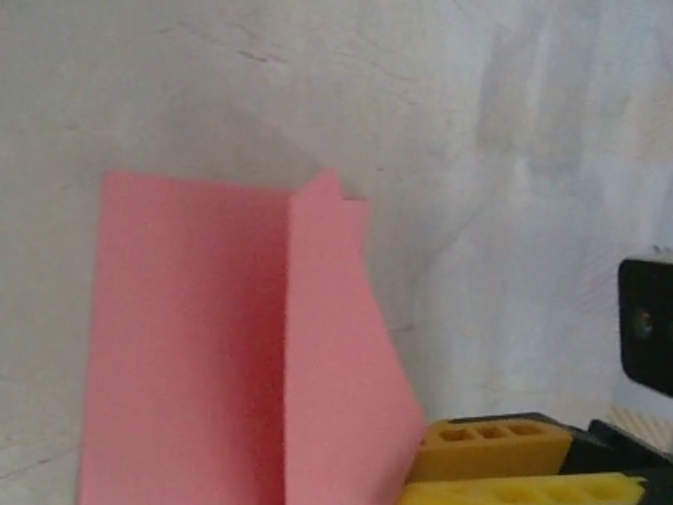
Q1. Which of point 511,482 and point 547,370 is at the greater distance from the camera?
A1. point 547,370

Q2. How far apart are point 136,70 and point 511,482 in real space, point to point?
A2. 138mm

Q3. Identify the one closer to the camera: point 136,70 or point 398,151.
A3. point 136,70

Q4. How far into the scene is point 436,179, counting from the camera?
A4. 239mm

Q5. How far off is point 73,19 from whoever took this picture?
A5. 110mm

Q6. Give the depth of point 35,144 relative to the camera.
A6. 107mm

